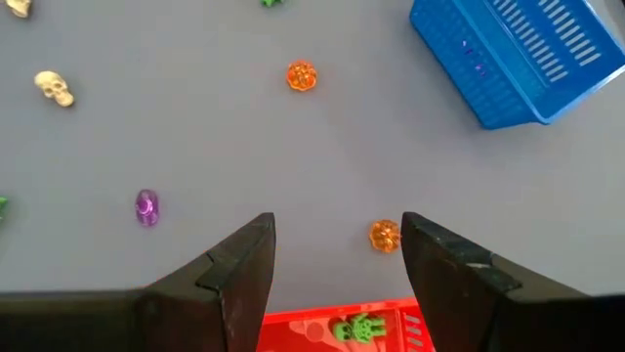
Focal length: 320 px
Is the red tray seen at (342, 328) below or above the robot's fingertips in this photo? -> Below.
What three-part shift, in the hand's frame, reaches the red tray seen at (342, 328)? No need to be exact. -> Right by 9 millimeters, down by 111 millimeters, forward by 63 millimeters.
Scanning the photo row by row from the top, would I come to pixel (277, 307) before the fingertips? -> No.
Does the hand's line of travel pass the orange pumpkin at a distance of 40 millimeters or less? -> No.
